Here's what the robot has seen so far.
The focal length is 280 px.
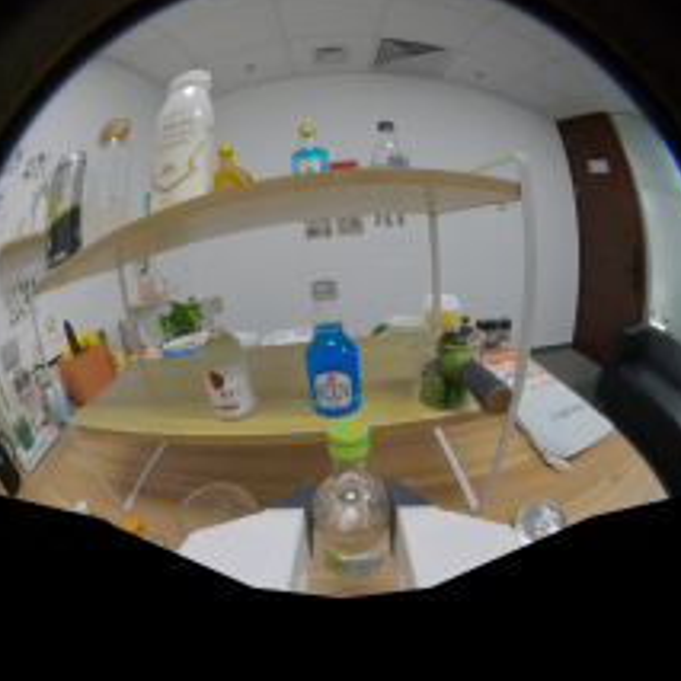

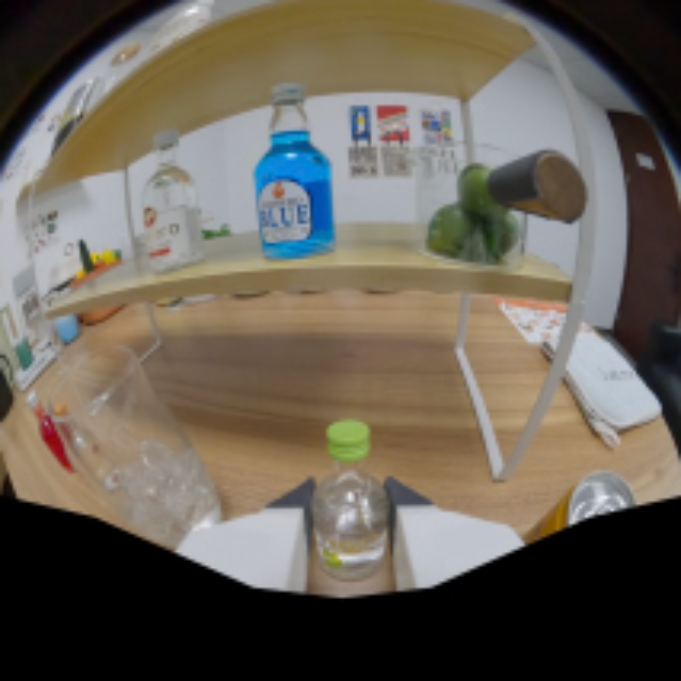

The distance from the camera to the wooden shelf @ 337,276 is 11.5 cm.
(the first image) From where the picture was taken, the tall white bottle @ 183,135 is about 13.3 cm away.
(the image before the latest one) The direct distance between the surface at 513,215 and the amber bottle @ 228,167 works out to 234.0 cm.
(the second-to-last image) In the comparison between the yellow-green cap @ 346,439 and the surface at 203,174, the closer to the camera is the yellow-green cap @ 346,439.
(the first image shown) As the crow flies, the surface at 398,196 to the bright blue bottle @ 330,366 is 13.4 cm.
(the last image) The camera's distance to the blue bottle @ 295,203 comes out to 11.4 cm.
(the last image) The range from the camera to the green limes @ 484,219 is 9.6 cm.
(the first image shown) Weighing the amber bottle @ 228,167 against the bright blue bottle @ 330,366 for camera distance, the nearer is the bright blue bottle.
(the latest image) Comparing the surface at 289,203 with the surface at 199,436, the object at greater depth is the surface at 199,436.
